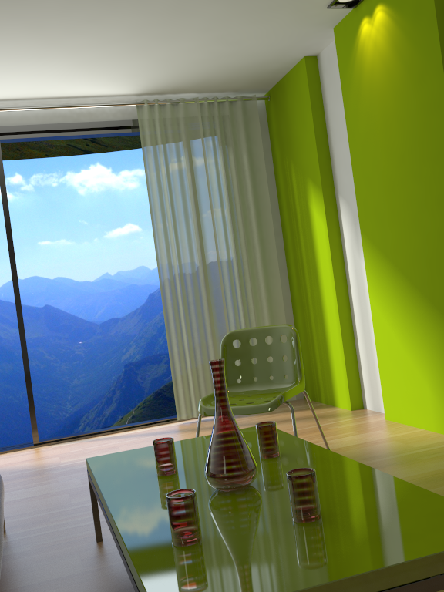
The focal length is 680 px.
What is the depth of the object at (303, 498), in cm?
174.9
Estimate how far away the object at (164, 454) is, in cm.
242.1
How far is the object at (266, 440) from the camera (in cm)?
247.4
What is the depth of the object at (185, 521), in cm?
169.6
